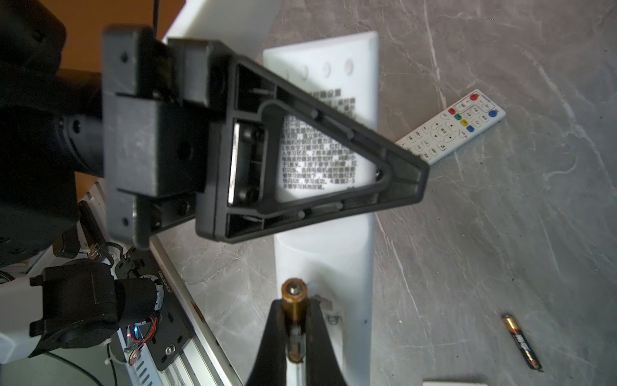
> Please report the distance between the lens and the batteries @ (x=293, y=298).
~8.3 centimeters
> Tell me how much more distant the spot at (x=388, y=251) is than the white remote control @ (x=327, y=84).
~19.5 centimeters
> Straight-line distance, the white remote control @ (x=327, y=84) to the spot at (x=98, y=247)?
~54.2 centimeters
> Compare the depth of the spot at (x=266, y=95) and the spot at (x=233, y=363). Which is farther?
the spot at (x=233, y=363)
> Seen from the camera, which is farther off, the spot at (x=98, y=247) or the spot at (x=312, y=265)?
the spot at (x=98, y=247)
